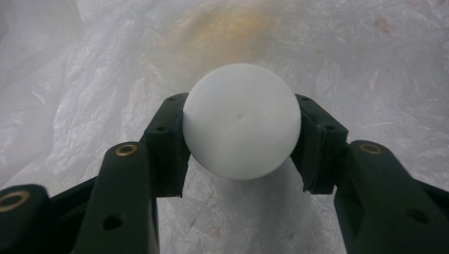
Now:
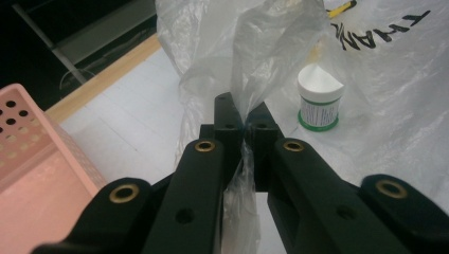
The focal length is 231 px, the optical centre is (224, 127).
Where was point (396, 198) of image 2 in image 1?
on the gripper
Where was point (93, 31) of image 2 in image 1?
out of view
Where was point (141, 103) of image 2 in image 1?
out of view
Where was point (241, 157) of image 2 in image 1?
moved
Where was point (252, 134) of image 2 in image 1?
on the gripper
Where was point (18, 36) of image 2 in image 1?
out of view
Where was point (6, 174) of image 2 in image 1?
out of view
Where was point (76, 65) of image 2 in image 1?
out of view
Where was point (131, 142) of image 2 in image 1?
out of view
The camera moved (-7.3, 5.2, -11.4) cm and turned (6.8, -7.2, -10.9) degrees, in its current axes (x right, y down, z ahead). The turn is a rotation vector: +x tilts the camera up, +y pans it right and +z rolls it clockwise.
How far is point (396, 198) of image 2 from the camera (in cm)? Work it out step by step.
Same point in image 1: it moves with the camera, so can't triangulate
Depth by eye ≈ 5.8 cm
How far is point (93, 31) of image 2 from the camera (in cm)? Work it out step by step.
Same point in image 1: out of view, so can't triangulate
Depth by eye ≈ 144.8 cm
